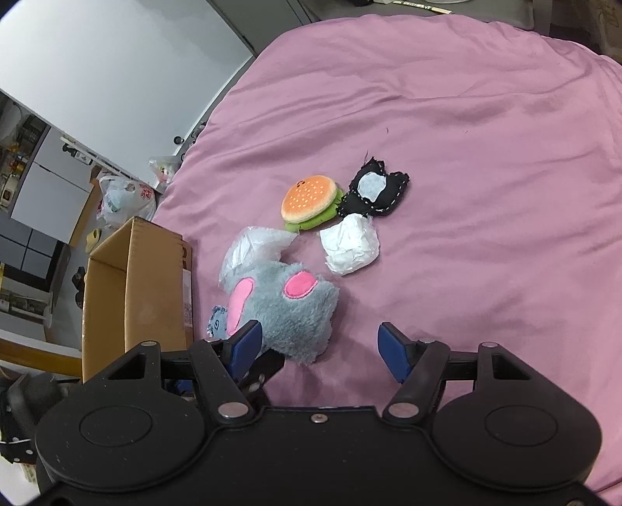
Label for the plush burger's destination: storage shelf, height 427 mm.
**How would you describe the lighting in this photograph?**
Bright and fairly even.

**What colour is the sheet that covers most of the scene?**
The sheet is pink.

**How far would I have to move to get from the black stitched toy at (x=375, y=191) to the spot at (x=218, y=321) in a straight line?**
0.197 metres

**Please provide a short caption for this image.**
Robot gripper above assorted soft toys

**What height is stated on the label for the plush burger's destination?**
427 mm

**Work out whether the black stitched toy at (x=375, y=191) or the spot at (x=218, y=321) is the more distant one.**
the spot at (x=218, y=321)

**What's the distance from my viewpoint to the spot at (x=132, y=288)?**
0.249 metres

